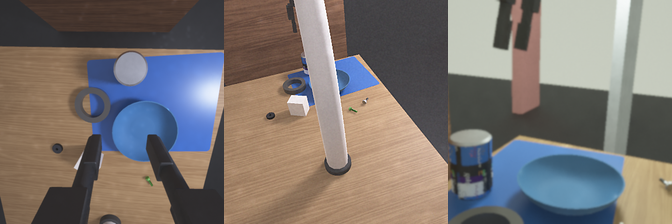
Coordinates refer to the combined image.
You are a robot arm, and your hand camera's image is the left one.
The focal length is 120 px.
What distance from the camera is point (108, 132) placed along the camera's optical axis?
42.1cm

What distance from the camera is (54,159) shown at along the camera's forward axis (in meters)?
0.46

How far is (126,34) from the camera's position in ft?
3.01

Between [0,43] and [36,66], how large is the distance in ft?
3.28

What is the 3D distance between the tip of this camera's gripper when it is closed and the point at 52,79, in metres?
0.36

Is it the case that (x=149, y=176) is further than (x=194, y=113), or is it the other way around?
(x=149, y=176)

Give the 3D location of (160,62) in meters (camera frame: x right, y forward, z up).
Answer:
(0.142, 0.357, 0.144)

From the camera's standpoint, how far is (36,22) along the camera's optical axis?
0.94m

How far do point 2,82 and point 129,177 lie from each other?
55.2cm

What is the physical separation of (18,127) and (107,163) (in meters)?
0.35

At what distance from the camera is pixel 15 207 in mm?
538

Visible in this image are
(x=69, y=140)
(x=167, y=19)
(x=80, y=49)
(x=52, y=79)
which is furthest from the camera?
(x=167, y=19)

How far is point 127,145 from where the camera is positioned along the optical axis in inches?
16.08

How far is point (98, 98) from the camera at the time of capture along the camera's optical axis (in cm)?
39.6

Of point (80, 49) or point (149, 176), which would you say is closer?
point (80, 49)

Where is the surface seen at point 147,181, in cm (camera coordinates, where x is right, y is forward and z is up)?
(13.1, 45.6, -25.9)

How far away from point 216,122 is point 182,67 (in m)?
0.20

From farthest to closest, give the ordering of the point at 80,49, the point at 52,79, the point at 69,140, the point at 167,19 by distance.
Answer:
the point at 167,19
the point at 69,140
the point at 52,79
the point at 80,49

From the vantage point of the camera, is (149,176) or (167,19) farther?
(167,19)

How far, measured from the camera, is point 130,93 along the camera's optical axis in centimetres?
38.4

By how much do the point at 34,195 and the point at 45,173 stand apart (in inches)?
5.12

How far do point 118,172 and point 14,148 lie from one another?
40.4cm

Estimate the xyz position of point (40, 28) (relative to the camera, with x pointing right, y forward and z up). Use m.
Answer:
(-0.553, 0.952, 0.650)

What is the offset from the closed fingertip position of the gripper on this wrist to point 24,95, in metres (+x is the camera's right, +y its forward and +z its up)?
(-0.309, 0.278, 0.089)

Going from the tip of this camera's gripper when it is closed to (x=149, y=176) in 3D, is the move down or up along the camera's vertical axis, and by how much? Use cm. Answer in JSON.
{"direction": "down", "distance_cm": 20.4}

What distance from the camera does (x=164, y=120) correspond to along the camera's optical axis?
1.251 ft

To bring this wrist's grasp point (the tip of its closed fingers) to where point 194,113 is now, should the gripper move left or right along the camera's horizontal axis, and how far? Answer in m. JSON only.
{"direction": "right", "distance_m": 0.246}
